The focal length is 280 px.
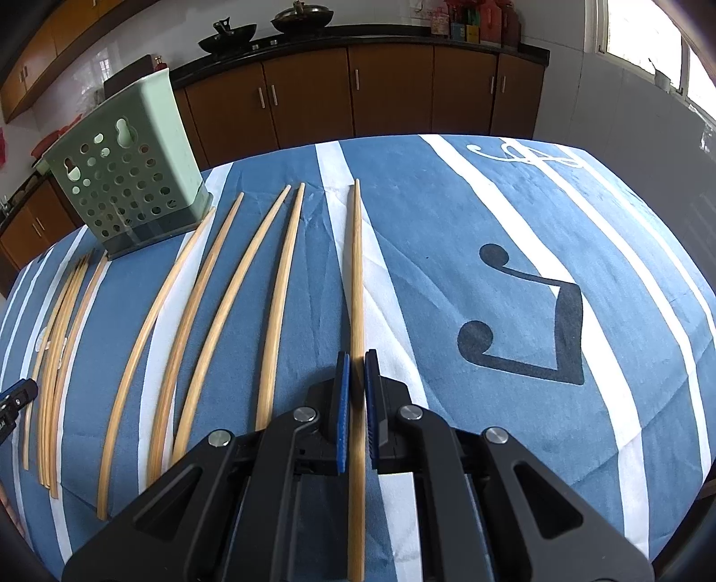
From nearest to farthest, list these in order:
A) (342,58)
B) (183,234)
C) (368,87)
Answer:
1. (183,234)
2. (342,58)
3. (368,87)

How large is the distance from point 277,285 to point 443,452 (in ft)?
0.429

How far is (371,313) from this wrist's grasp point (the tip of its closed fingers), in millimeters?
33

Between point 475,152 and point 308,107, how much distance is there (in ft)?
3.672

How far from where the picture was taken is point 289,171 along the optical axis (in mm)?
258

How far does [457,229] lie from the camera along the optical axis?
0.191 m

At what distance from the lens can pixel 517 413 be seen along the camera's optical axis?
10.8cm

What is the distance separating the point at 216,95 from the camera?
2.953 feet

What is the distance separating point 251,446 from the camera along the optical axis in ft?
0.228

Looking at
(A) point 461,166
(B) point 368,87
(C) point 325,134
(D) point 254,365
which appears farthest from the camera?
(C) point 325,134

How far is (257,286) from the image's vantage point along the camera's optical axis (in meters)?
0.166

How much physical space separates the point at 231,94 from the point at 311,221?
1228 mm

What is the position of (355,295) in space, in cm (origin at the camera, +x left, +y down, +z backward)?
(0.1, 0.3, -15.5)

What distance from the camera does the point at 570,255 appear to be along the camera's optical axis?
17.1 centimetres

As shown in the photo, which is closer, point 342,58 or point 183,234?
point 183,234

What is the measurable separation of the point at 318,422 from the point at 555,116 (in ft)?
6.088

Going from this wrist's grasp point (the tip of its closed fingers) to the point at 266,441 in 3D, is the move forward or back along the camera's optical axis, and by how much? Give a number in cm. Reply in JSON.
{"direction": "back", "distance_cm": 6.4}

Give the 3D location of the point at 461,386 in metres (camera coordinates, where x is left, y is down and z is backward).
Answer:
(-0.050, 0.046, -0.120)

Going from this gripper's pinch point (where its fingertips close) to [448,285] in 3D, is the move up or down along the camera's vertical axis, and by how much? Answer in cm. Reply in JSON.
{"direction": "up", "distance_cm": 3.9}

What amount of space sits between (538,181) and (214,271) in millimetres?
327

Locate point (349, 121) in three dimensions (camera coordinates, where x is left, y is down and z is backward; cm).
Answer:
(3.9, -83.1, -117.7)

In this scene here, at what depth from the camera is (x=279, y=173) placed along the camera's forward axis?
0.846 feet

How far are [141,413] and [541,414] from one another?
8.61 inches

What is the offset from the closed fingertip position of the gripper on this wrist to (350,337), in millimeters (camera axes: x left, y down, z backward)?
(5, -13, -10)

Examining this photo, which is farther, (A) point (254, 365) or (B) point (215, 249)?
(B) point (215, 249)

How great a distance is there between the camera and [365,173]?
24.7cm

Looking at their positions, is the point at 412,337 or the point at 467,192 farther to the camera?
the point at 467,192
